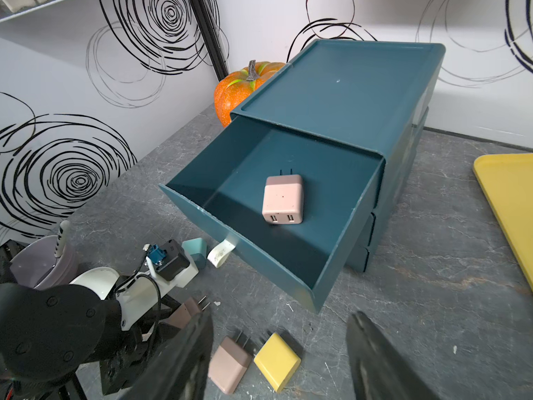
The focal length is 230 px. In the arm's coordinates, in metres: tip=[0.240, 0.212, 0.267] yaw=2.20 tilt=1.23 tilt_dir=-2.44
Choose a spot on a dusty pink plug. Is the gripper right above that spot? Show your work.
Dusty pink plug: pixel (284, 191)
Going straight down, the gripper lands at: (325, 393)
Offset right in the image ≈ -0.012 m
Offset up in the image ≈ 0.140 m
Image right, in the arm's axes = (cos(yaw), sin(yaw)) = (cos(2.20), sin(2.20)) = (-0.589, 0.808)
Image up, in the arm's axes = (-sin(yaw), cos(yaw)) = (-0.808, -0.589)
Move = offset right × image right + offset up × image up = -0.012 × (-0.589, 0.808) + 0.140 × (-0.808, -0.589) = (-0.106, -0.092) m
Goal = tip + move = (0.240, 0.212) + (-0.106, -0.092) = (0.134, 0.120) m
Distance to move = √((-0.106)² + (-0.092)²) = 0.140 m
Lined up (within 0.02 m)? 0.140 ≥ 0.02, so no
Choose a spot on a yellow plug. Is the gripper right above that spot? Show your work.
Yellow plug: pixel (277, 361)
Going straight down, the gripper lands at: (325, 393)
Offset right in the image ≈ -0.052 m
Offset up in the image ≈ 0.027 m
Image right, in the arm's axes = (cos(yaw), sin(yaw)) = (cos(2.20), sin(2.20)) = (-0.589, 0.808)
Image up, in the arm's axes = (-sin(yaw), cos(yaw)) = (-0.808, -0.589)
Move = offset right × image right + offset up × image up = -0.052 × (-0.589, 0.808) + 0.027 × (-0.808, -0.589) = (0.009, -0.058) m
Goal = tip + move = (0.240, 0.212) + (0.009, -0.058) = (0.249, 0.154) m
Distance to move = √(0.009² + (-0.058)²) = 0.059 m
Lined up (within 0.02 m)? 0.059 ≥ 0.02, so no
